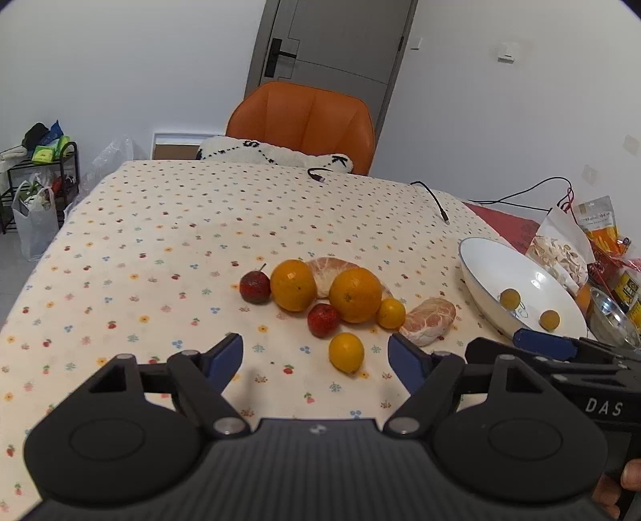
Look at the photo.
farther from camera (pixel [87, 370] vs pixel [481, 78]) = pixel [481, 78]
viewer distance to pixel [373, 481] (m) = 0.043
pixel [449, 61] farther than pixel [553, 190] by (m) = 0.372
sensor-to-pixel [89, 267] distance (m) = 0.209
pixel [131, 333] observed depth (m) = 0.174
